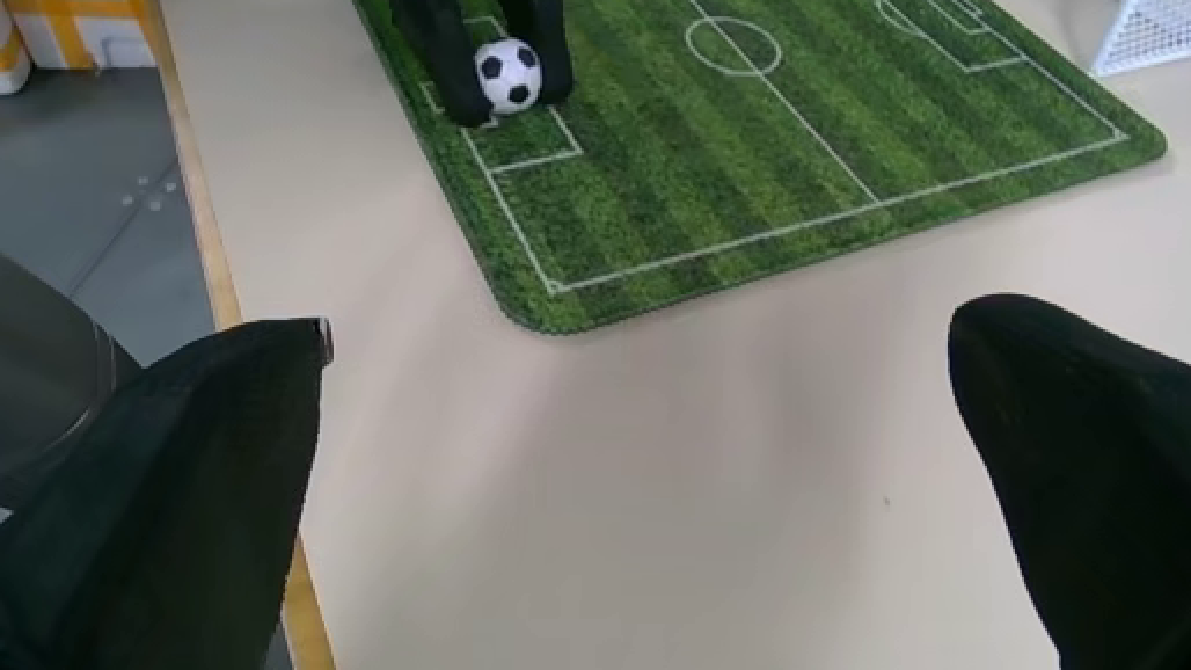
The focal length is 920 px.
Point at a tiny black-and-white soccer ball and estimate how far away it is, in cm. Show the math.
Location: (510, 70)
Edges: (500, 43), (522, 109)
Span in the image = sqrt((522 - 500)^2 + (109 - 43)^2) = 70 px
Physical span: about 2.0 cm
Depth = focal length * physical span / span in the image = 920 * 2.0 / 70 = 26.3 cm
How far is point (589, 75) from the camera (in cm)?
29.8
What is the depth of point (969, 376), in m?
0.096
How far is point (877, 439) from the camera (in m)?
0.211
